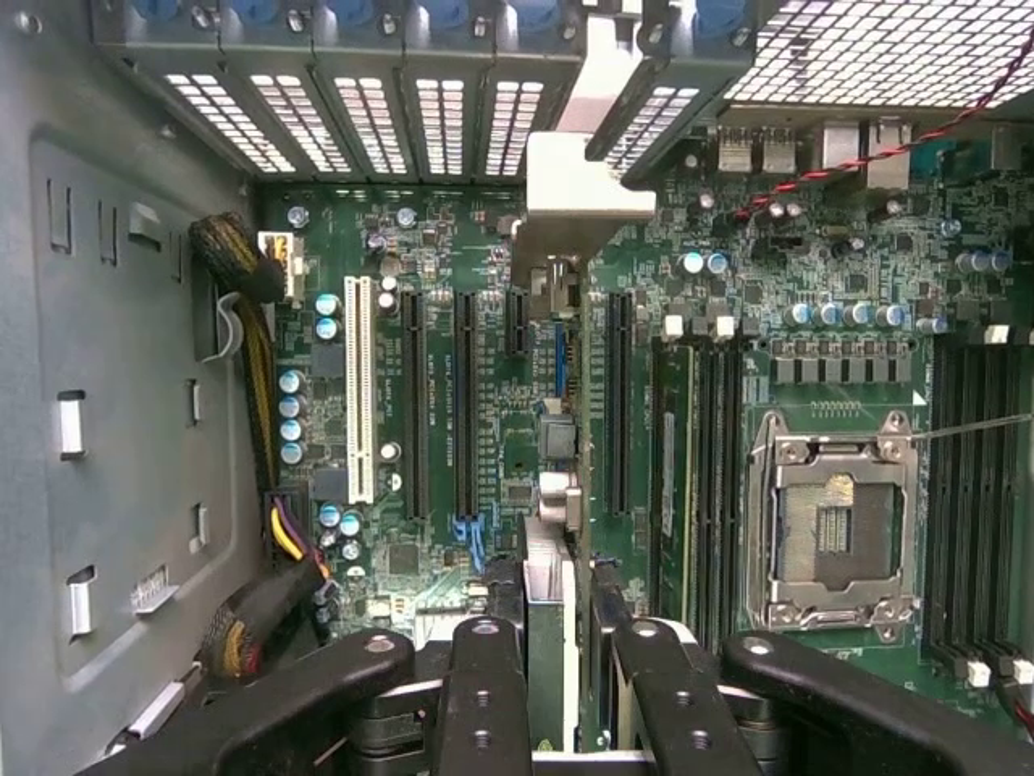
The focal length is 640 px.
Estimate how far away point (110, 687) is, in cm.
14.4
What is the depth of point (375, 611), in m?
0.258
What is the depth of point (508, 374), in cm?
25.7
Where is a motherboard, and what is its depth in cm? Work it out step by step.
Location: (752, 388)
Edge pixels: (281, 432), (1023, 451)
Size in the image = √((1023 - 281)² + (451 - 432)²) = 742 px
Real size ≈ 31.6 cm
Distance from the camera = focal length · real size / size in the image = 640 · 31.6 / 742 = 27.3 cm
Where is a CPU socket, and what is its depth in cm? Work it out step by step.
Location: (831, 497)
Edge pixels: (831, 434), (831, 628)
Size in the image = 628 - 434 = 194 px
Real size ≈ 8.4 cm
Distance from the camera = focal length · real size / size in the image = 640 · 8.4 / 194 = 27.7 cm
